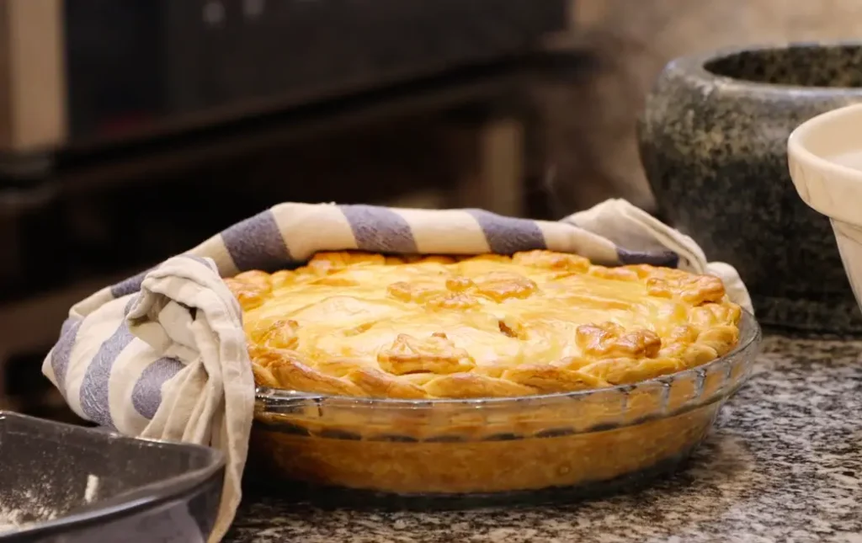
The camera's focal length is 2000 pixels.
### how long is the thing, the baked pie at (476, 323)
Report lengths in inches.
9.4 in

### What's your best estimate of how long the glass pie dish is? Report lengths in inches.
9.1 in

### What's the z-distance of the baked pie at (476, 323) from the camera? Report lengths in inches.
38.0 in

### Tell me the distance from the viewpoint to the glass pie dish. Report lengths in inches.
35.3 in

